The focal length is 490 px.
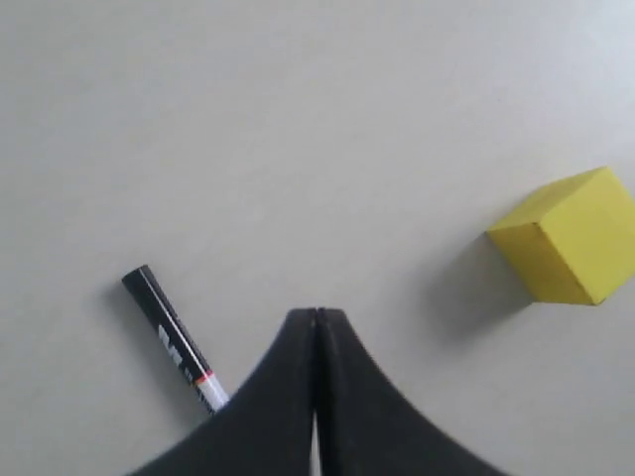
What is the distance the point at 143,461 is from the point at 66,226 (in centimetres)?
14.5

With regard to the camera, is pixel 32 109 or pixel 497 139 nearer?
pixel 32 109

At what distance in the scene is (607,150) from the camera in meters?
0.359

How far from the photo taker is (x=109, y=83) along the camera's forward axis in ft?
1.011

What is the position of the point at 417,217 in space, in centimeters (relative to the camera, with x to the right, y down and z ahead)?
(6.9, 0.1, 33.1)

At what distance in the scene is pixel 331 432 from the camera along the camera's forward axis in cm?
7.7

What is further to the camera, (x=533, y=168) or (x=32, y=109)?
(x=533, y=168)

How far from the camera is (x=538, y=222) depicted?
282 millimetres

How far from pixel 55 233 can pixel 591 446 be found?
372 millimetres

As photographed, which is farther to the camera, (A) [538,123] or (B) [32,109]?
(A) [538,123]

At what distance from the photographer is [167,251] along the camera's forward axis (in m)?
0.303

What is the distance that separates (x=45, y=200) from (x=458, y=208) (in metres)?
0.264

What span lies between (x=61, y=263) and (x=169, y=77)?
0.432ft

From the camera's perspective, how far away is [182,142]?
31.2 centimetres

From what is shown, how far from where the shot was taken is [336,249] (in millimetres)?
320

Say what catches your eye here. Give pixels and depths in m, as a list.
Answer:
- marker [174,342]: 0.285 m
- cube [571,239]: 0.281 m

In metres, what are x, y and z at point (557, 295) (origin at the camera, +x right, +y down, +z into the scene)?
(0.151, 0.049, 0.308)

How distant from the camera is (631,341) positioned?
1.132 ft
